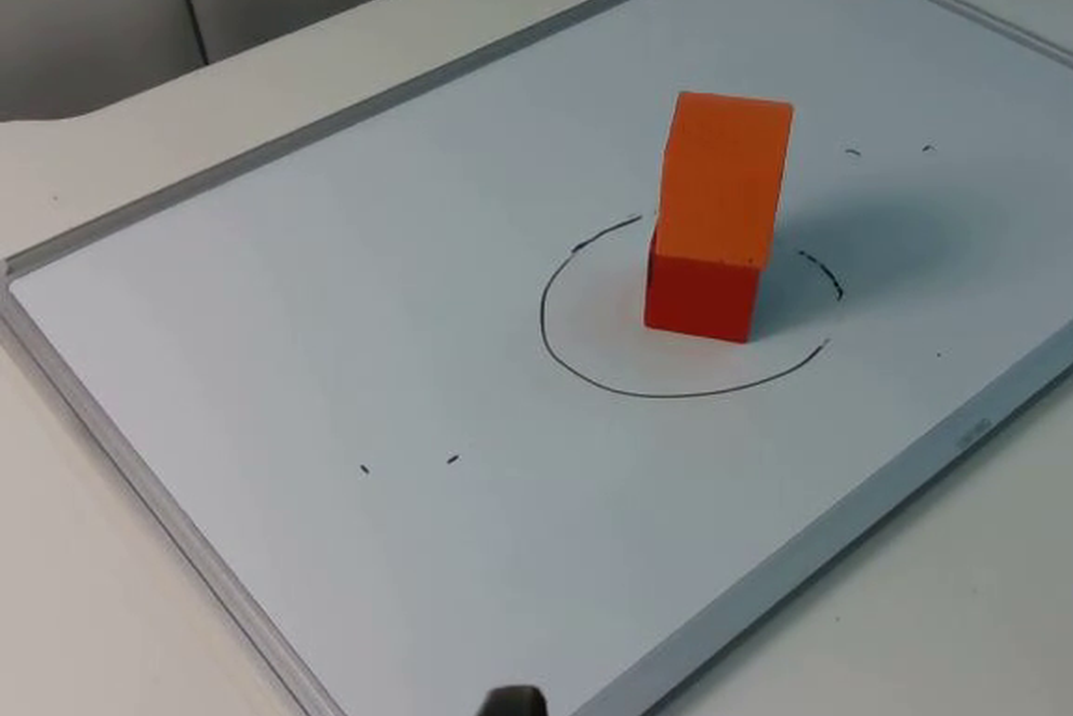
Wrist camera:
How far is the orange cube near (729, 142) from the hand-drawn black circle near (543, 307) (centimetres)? 12 centimetres
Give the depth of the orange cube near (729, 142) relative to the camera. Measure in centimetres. 48 centimetres
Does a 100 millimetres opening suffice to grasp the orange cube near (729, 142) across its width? Yes
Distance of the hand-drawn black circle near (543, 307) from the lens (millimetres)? 547 millimetres
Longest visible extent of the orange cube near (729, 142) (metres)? 0.11 metres
